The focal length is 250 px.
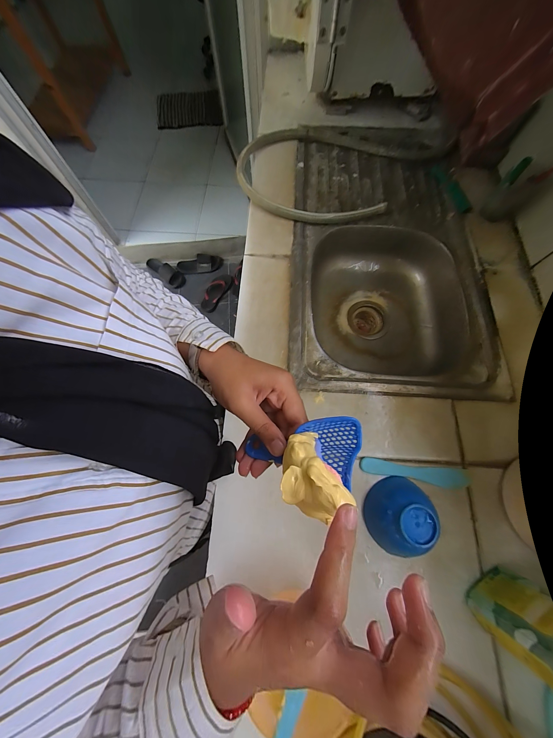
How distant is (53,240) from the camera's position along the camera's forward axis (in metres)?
0.15

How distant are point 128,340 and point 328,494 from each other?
6.93 inches

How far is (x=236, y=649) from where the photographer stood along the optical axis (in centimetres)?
12.8

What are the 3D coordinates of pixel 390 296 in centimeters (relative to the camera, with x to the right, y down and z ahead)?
(28.8, -18.3, 62.3)

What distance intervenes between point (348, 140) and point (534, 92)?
1.444 feet

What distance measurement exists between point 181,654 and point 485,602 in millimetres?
380

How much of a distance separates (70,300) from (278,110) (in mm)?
909

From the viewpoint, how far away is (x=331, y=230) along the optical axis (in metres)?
0.56

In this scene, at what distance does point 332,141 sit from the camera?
1.992 feet

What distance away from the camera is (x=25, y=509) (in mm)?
128

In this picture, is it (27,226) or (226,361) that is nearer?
(27,226)

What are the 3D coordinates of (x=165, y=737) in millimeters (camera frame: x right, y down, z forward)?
(-65, 216, 145)

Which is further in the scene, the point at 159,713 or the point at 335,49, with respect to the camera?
the point at 335,49

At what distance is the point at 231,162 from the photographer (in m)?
1.50

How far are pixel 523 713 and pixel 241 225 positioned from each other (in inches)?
79.43

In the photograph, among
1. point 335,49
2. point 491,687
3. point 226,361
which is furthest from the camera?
point 335,49

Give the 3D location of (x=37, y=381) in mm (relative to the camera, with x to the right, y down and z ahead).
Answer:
(-120, 6, 124)

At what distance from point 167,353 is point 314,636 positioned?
204 mm

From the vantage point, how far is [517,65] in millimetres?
260

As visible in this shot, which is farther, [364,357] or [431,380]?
[364,357]

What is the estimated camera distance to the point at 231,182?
1.45m

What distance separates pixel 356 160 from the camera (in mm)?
619

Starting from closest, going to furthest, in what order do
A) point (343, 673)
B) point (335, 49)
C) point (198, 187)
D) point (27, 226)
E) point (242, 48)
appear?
point (343, 673)
point (27, 226)
point (335, 49)
point (242, 48)
point (198, 187)
